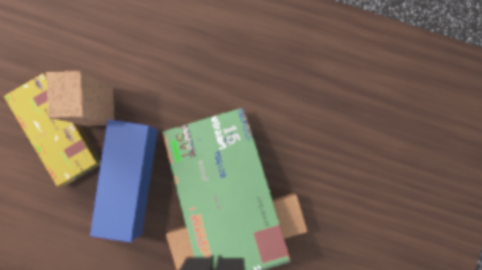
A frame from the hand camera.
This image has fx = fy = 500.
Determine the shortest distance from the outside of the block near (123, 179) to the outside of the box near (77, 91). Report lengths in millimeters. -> 6
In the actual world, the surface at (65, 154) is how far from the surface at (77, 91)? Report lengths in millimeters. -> 95
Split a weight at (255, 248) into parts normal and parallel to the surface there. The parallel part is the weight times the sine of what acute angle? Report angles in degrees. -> 17
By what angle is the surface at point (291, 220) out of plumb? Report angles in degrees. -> 90
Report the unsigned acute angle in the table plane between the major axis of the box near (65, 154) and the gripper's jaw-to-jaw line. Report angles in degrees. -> 58
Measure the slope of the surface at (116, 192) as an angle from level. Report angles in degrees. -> 0
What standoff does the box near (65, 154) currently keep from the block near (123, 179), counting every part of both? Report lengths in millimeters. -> 12
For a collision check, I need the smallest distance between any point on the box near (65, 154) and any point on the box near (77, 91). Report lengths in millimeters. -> 5
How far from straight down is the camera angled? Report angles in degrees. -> 3
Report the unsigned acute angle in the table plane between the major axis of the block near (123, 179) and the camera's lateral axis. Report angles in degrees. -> 81
